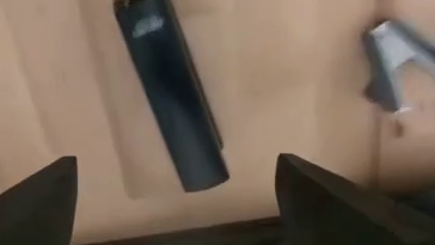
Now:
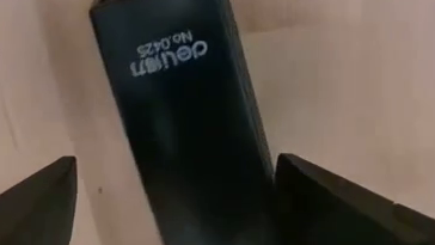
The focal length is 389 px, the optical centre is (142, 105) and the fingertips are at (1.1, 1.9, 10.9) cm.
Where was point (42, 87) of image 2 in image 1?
[80, 46]
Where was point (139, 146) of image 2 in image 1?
[140, 68]
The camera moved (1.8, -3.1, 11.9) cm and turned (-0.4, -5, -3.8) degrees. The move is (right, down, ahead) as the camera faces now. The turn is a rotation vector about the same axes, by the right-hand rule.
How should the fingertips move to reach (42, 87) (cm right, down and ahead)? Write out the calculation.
In image 1: (80, 46)
Lens distortion: small
Corrected for the turn = (80, 46) rotated by (0.4, 5, 3.8) degrees = (118, 41)
Disparity in x = 118 - 42 = 76 px
Pixels from centre = 118 - 142 = -24 px
Depth = (focal length × move right - pixels from centre × move ahead) / disparity = (389 × 1.8 - (-24) × 11.9) / 76 = (700.2 - (-285.6)) / 76 = 985.8 / 76 = 13.0 cm
Right of the camera = (x - centre x) × depth / focal length = (42 - 142) × 13.0 / 389 = -3.3 cm
Down from the camera = (y - centre y) × depth / focal length = (87 - 105) × 13.0 / 389 = -0.6 cm
From the fingertips = (right, down, depth) - fingertips = (-3.3, -0.6, 13.0) - (1.1, 1.9, 10.9) = (-4.4, -2.5, 2.1) cm
Between the fingers? no
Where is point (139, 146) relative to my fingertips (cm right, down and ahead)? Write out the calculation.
In image 1: (140, 68)
Lens distortion: small
Corrected for the turn = (140, 68) rotated by (0.4, 5, 3.8) degrees = (177, 66)
Disparity in y = 66 - 146 = -80 px
Pixels from centre = 66 - 105 = -39 px
Depth = (focal length × move down - pixels from centre × move ahead) / disparity = (389 × (-3.1) - (-39) × 11.9) / (-80) = (-1205.9 - (-464.1)) / (-80) = -741.8 / (-80) = 9.3 cm
Right of the camera = (x - centre x) × depth / focal length = (139 - 142) × 9.3 / 389 = -0.1 cm
Down from the camera = (y - centre y) × depth / focal length = (146 - 105) × 9.3 / 389 = 1.0 cm
From the fingertips = (right, down, depth) - fingertips = (-0.1, 1.0, 9.3) - (1.1, 1.9, 10.9) = (-1.2, -0.9, -1.6) cm
Between the fingers? maybe
